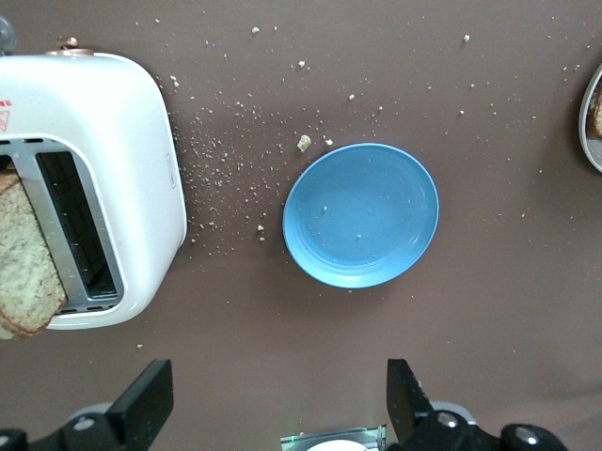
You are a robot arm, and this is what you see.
Question: If each half of the frame held a separate inventory, which half's inventory, left or right, would be missing the toaster? Format: JSON
Answer: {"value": "right"}

Question: A puck slides from the toaster horizontally toward the left border of the image. Will it go over the image's central vertical line? Format: JSON
Answer: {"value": "no"}

